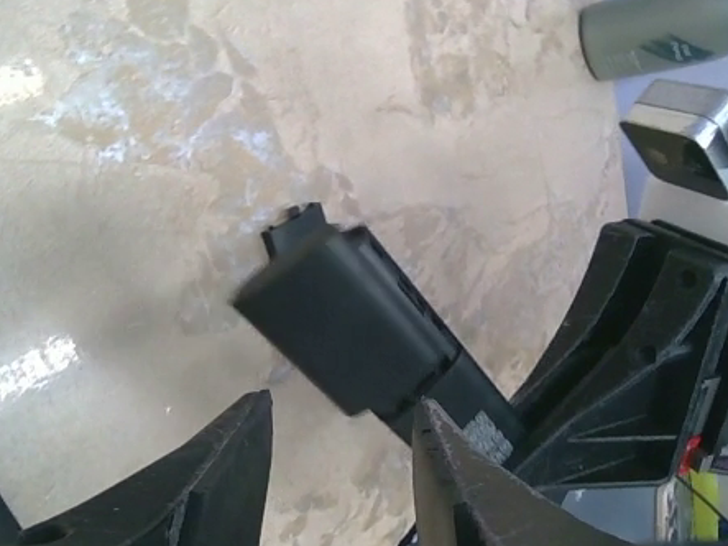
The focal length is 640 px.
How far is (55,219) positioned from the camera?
21.4cm

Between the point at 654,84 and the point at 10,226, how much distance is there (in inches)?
9.47

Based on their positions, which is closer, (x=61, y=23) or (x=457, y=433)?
(x=457, y=433)

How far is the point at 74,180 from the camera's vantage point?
0.720ft

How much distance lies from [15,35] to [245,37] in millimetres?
99

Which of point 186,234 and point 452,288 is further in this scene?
point 452,288

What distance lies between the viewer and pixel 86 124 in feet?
0.733

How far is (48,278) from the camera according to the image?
8.33 inches

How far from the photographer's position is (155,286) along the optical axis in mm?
244

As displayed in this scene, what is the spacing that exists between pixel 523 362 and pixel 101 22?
38.8 centimetres

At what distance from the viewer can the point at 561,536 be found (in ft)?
0.229

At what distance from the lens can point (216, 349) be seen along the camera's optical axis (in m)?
0.265

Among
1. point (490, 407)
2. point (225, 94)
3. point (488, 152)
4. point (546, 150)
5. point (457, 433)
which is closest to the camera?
point (457, 433)

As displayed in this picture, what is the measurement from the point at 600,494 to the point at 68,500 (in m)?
0.558

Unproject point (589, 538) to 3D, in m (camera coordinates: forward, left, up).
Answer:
(0.069, -0.025, -0.029)

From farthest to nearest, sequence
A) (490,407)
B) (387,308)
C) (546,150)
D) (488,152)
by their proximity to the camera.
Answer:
1. (546,150)
2. (488,152)
3. (490,407)
4. (387,308)

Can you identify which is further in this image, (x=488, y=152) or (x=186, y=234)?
(x=488, y=152)

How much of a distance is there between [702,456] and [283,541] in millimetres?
190

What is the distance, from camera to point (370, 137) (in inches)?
13.81

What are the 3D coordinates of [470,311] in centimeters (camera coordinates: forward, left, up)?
(43.9, -7.3, -2.7)

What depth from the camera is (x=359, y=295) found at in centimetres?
19.7

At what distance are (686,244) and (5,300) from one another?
0.251 m

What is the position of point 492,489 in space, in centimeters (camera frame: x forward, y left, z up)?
(8.9, -1.8, -3.1)
